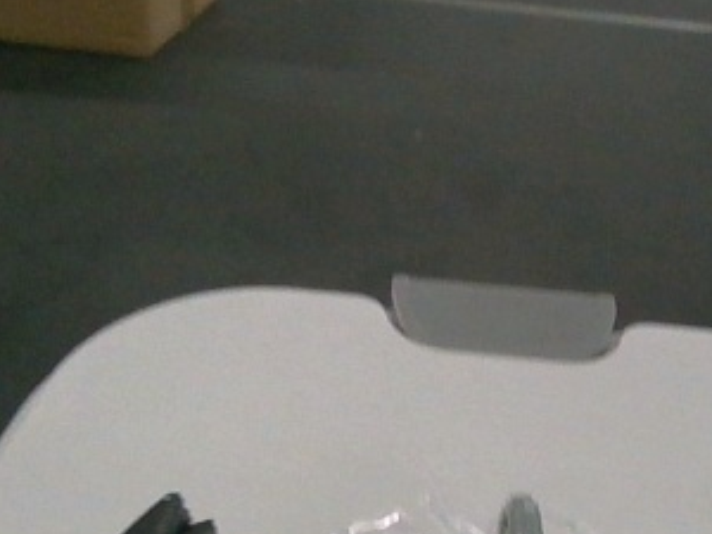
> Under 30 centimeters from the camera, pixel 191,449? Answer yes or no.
Yes
